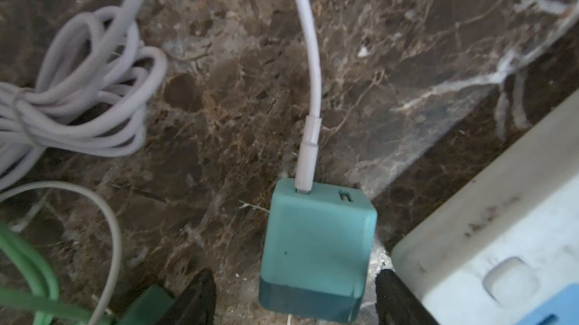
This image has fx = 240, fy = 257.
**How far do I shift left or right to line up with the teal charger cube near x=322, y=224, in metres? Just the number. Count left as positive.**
-0.011

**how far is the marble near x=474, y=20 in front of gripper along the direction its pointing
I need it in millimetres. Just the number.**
46

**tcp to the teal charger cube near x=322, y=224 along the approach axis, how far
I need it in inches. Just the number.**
0.3

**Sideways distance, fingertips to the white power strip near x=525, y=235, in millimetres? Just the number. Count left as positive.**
-77

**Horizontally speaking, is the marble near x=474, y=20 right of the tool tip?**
Yes.

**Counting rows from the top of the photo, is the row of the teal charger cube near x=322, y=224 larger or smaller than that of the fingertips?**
Smaller.

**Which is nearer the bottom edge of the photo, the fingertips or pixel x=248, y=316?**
Pixel x=248, y=316.

